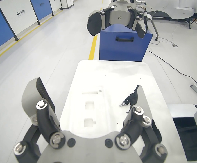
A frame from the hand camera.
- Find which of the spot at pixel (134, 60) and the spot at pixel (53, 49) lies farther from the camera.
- The spot at pixel (53, 49)
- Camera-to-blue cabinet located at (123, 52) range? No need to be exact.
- 0.8 m
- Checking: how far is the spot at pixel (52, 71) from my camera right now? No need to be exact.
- 1.6 m
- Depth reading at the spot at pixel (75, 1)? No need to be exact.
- 5.9 m
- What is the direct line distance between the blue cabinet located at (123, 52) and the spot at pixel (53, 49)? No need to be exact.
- 1.9 m
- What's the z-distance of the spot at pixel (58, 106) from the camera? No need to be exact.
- 1.1 m
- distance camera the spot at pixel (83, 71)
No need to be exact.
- 0.7 m
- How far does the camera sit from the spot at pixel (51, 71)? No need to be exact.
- 1.6 m
